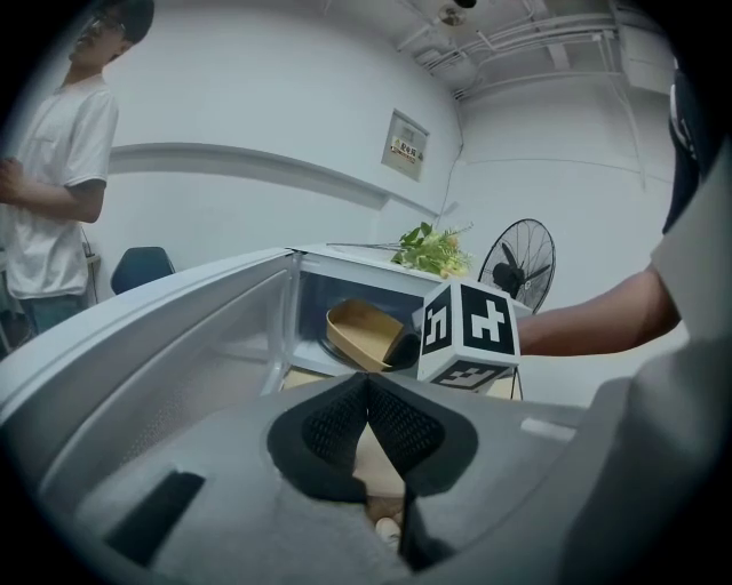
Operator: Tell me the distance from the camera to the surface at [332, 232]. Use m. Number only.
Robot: 1.40
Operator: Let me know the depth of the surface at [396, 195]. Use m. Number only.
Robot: 1.45
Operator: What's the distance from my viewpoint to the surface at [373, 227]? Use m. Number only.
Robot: 1.57
